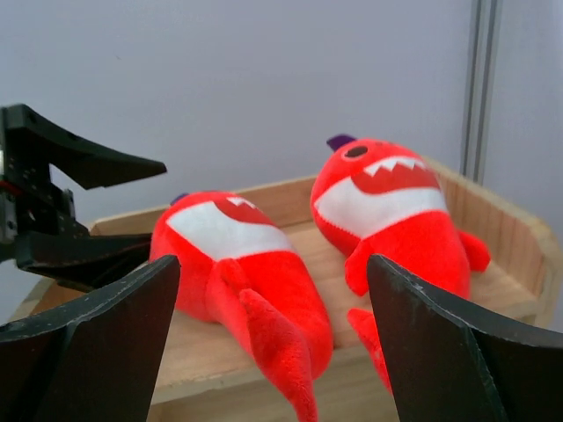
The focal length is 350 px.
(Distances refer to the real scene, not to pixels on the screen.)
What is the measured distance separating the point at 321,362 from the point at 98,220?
0.296 meters

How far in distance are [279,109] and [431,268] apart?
41.4cm

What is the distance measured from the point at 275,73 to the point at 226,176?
7.35 inches

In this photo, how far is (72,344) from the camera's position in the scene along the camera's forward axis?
0.071 metres

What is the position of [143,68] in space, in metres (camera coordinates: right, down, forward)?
(-0.203, -0.215, 0.505)

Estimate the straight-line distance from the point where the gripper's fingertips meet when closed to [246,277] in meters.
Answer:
0.088

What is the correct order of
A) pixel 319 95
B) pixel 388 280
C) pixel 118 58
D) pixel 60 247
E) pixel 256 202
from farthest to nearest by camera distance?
1. pixel 319 95
2. pixel 118 58
3. pixel 256 202
4. pixel 60 247
5. pixel 388 280

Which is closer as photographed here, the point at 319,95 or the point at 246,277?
the point at 246,277

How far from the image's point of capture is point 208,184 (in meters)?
0.596

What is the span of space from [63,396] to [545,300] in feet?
0.999

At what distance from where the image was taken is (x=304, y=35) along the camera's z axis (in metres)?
0.523

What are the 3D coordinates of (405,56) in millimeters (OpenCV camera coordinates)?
(203, -258, 561)

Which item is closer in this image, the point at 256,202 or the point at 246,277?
the point at 246,277

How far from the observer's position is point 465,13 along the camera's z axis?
0.548 m

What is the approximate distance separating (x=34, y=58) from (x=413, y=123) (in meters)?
0.601

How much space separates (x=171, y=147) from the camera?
56.1cm

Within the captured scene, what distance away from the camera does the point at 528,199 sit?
21.94 inches

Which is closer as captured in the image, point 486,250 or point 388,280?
point 388,280

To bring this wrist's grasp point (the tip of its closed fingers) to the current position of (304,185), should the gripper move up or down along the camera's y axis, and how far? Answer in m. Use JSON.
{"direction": "up", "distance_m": 0.053}

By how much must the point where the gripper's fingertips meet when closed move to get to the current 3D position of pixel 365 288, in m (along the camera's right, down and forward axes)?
(0.062, 0.032, 0.089)

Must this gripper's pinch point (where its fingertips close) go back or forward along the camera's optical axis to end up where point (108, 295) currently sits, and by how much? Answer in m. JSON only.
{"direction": "back", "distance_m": 0.055}

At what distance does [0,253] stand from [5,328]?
7.63 inches

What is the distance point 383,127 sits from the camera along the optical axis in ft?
1.991

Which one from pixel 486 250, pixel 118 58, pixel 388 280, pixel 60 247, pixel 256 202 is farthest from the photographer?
pixel 118 58

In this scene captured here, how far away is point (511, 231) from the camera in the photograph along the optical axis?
268 mm

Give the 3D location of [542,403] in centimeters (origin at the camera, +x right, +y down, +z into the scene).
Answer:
(4.3, 3.1, 5.6)

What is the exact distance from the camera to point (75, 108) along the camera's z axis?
20.23 inches
